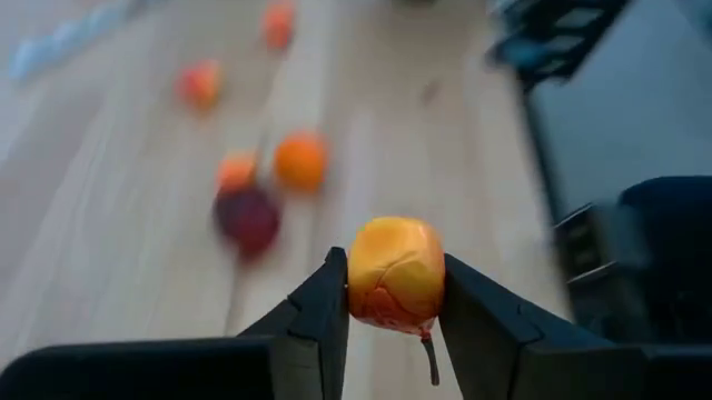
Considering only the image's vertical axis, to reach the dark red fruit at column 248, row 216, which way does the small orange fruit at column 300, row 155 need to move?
Down.

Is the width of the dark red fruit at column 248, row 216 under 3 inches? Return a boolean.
True

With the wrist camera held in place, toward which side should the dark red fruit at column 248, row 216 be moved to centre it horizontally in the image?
Right.

